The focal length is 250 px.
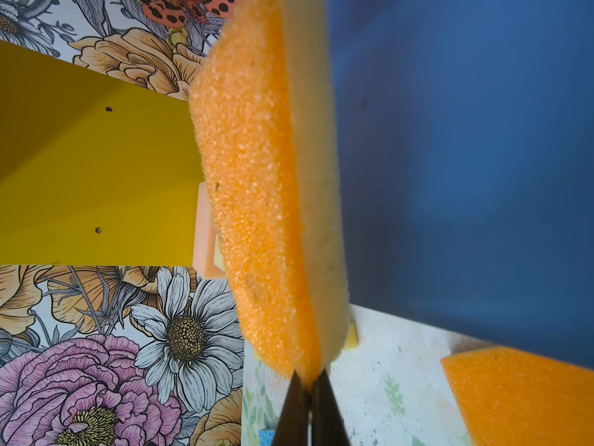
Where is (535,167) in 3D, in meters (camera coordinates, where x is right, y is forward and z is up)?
(0.065, 0.065, 0.014)

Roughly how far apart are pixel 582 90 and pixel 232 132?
9.7 centimetres

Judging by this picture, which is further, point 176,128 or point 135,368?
point 135,368

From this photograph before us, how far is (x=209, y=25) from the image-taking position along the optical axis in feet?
1.195

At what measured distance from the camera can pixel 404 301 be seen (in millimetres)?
95

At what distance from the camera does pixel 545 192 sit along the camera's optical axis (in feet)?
0.207

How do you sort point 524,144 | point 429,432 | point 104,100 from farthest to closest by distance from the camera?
point 104,100 → point 429,432 → point 524,144

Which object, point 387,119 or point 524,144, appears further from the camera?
point 387,119

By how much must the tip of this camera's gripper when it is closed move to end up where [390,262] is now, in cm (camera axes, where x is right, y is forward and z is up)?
(3.5, 1.0, 4.0)

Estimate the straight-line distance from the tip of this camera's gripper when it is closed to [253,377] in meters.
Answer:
0.544

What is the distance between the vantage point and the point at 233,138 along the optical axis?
8.8 cm

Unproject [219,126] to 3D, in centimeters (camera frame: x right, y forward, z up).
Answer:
(-2.8, 9.6, 3.3)

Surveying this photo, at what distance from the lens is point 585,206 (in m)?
0.056

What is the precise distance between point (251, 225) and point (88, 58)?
0.529 m

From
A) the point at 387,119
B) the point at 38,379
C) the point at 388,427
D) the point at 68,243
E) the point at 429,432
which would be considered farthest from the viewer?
the point at 38,379

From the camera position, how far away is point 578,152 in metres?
0.059

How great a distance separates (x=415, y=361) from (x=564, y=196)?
0.225m

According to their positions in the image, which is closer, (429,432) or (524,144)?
(524,144)

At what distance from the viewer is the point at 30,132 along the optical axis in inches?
10.51

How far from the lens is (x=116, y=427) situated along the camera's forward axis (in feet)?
1.704

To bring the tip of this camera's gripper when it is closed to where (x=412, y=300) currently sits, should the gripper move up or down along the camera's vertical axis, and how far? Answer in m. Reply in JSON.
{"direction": "up", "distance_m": 0.027}

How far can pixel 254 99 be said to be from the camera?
75 millimetres

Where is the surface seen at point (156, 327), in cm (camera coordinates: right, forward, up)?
(-32.0, 57.8, -22.6)

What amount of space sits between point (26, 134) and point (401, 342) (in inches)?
16.67

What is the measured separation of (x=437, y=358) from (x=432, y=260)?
0.601 ft

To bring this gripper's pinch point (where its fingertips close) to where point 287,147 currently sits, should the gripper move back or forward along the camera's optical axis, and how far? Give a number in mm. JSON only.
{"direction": "back", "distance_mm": 19}

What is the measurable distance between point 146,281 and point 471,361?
0.622 meters
